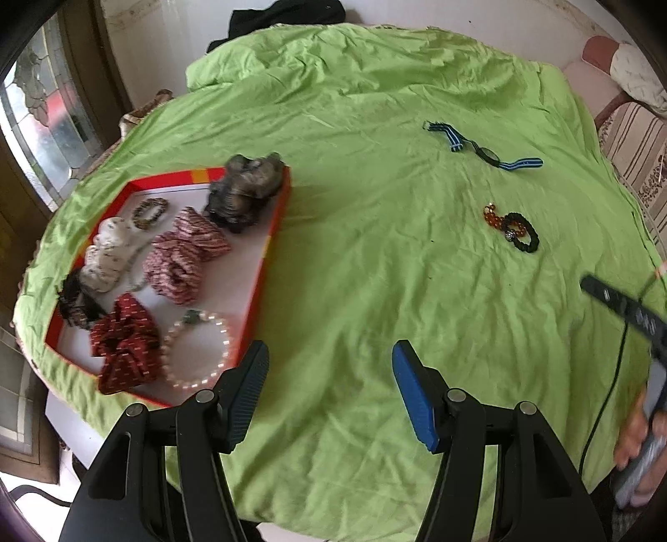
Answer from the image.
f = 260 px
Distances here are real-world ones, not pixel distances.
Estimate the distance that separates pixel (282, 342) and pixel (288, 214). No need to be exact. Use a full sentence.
The 3D distance between pixel (282, 342) and pixel (288, 214) comes to 14cm.

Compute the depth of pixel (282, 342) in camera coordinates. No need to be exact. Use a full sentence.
In camera coordinates, pixel (282, 342) has a depth of 19cm.

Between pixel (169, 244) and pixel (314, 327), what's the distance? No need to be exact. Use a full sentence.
Going straight from pixel (169, 244) to pixel (314, 327) covers 15cm.

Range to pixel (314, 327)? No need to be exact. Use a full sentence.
Relative to the camera, pixel (314, 327) sits at a depth of 19cm.

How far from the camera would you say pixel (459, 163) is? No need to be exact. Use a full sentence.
The camera's distance to pixel (459, 163) comes out to 32cm.

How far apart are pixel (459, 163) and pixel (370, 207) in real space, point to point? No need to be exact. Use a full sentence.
The distance separating pixel (459, 163) and pixel (370, 207) is roughly 18cm.

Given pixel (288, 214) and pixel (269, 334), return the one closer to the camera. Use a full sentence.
The nearer to the camera, of pixel (288, 214) and pixel (269, 334), is pixel (269, 334).

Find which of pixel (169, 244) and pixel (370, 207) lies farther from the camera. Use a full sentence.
Of pixel (169, 244) and pixel (370, 207), the one with the larger depth is pixel (370, 207).

